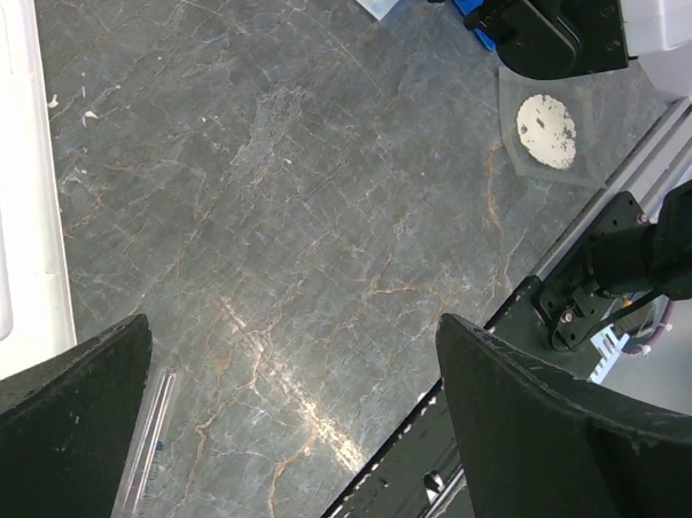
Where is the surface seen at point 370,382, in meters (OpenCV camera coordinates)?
(0.018, 0.099, 0.399)

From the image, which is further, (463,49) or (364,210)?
(463,49)

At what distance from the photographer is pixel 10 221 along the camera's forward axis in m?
0.292

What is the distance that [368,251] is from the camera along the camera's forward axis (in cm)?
41.9

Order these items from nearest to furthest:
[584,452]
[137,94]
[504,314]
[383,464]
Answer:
[584,452] < [137,94] < [383,464] < [504,314]

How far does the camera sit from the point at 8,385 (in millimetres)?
85

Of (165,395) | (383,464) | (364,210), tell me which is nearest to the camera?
(165,395)

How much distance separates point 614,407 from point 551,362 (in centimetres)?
44.3

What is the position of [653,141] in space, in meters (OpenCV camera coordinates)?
(0.368, -0.142, 0.632)

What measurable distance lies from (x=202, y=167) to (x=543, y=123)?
37.1 centimetres

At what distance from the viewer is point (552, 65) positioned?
0.284 m

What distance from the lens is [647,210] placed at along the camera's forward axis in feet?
1.972

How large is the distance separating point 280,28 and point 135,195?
0.634 ft

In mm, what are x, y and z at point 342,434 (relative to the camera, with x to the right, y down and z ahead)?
(-4, 135, 381)

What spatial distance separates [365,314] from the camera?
408mm

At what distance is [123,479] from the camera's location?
30.4cm

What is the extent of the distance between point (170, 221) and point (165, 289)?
49mm

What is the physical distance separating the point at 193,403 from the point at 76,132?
0.205 meters

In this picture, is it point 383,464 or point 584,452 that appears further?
point 383,464

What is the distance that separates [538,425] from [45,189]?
32.2 cm

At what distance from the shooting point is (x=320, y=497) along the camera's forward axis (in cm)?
36.5

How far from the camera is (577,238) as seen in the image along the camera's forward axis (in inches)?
21.10

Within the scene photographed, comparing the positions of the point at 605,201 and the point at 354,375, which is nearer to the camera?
the point at 354,375
